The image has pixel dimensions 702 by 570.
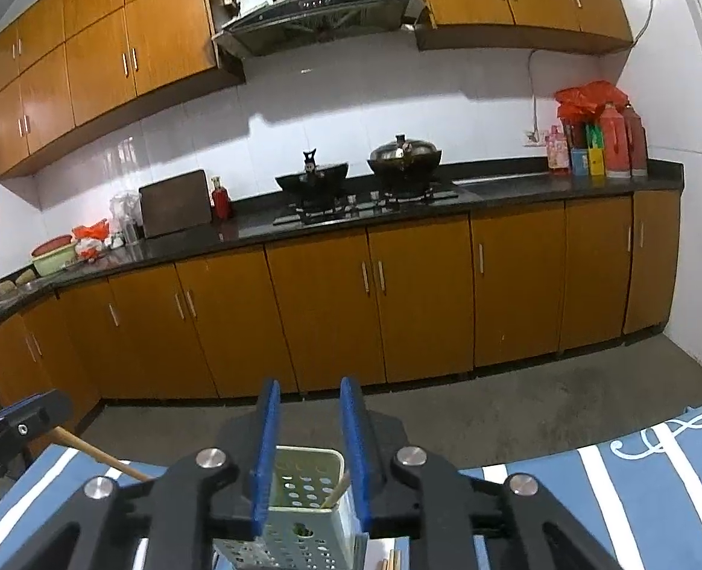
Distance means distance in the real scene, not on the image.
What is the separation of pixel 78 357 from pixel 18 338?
1.332 ft

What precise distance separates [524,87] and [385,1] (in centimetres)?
89.2

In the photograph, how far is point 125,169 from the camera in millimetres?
1779

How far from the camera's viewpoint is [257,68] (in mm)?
1616

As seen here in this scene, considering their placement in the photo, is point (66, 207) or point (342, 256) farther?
point (66, 207)

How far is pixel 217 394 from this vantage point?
1.579m

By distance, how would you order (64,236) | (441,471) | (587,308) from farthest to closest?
(64,236)
(587,308)
(441,471)

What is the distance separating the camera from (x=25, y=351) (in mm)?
1158

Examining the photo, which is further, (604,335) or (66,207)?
(66,207)

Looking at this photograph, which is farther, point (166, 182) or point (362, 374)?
point (166, 182)

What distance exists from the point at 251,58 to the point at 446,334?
5.313 feet

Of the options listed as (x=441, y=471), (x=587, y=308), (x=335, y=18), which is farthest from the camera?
(x=587, y=308)

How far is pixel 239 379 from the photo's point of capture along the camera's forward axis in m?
1.546

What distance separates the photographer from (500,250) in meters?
1.331

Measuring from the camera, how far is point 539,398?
4.326 ft

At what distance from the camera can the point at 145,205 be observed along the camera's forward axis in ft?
5.866

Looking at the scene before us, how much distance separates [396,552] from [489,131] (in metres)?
1.877

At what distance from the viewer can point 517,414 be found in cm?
127.0

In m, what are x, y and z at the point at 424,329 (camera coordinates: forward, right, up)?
(1.453, 0.296, -0.176)

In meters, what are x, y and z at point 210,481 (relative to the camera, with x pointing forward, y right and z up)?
(0.066, -0.029, -0.042)

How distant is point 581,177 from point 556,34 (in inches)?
28.08

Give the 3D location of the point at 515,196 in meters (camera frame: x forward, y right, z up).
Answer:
(1.278, 0.626, 0.335)

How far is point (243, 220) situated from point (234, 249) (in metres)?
0.396
